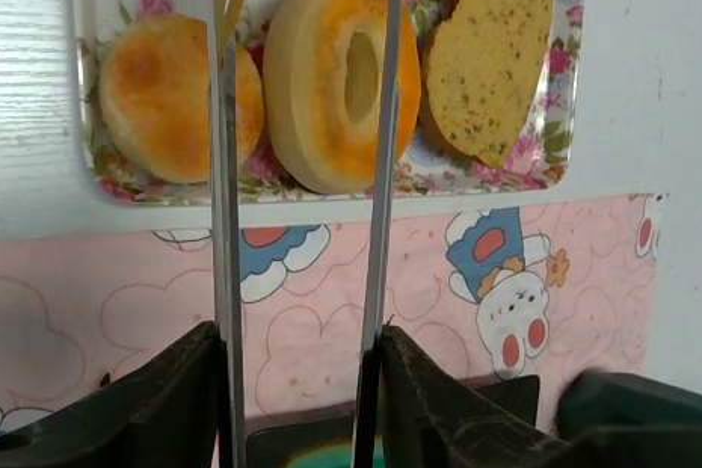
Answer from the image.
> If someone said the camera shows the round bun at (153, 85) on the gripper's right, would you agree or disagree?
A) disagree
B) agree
A) disagree
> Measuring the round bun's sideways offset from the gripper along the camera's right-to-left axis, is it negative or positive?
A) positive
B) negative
A) positive
